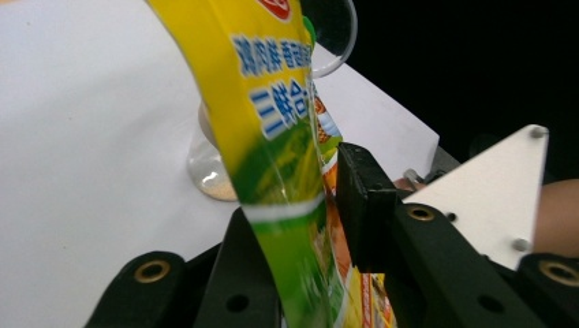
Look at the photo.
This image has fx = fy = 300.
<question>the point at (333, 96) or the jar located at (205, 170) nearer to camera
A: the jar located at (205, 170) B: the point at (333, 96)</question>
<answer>A: the jar located at (205, 170)</answer>
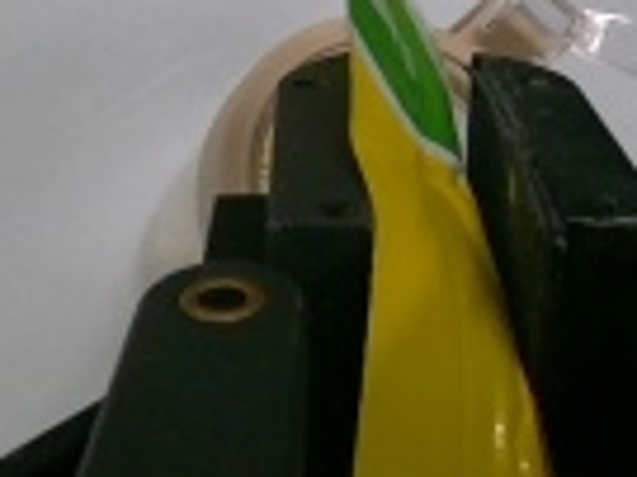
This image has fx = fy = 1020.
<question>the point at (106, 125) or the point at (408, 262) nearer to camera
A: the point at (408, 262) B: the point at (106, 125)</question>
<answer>A: the point at (408, 262)</answer>
